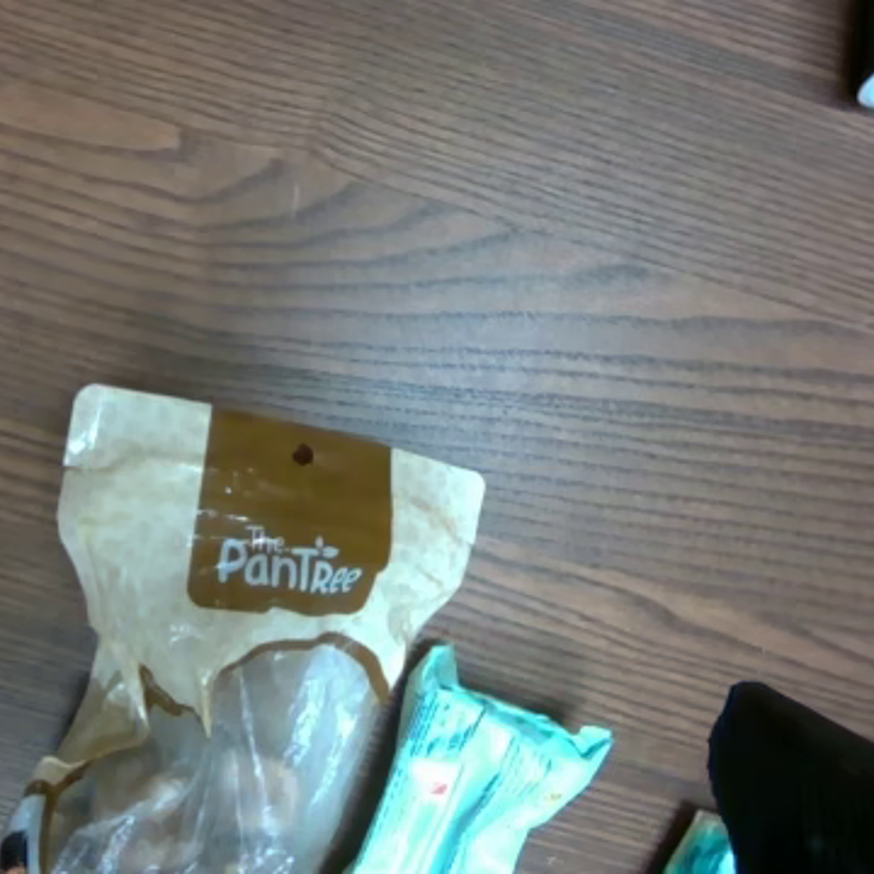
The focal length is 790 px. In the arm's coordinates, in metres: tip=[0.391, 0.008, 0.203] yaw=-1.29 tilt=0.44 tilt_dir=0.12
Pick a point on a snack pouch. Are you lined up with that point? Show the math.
Snack pouch: at (268, 535)
Where the gripper would land: (293, 535)
Offset right in the picture ≈ -0.008 m
Offset up in the picture ≈ 0.000 m
Picture right, in the arm's axes = (cos(yaw), sin(yaw)) = (cos(-1.29), sin(-1.29)) = (0.277, -0.961)
Picture up, in the arm's axes = (-sin(yaw), cos(yaw)) = (0.961, 0.277)
Move = offset right * picture right + offset up * picture up = -0.008 * (0.277, -0.961) + 0.000 * (0.961, 0.277) = (-0.002, 0.008) m
New position = tip + move = (0.391, 0.008) + (-0.002, 0.008) = (0.389, 0.016) m
Length of the move = sqrt((-0.002)^2 + 0.008^2) = 0.008 m
Lined up (within 0.02 m)? 0.008 < 0.02, so yes
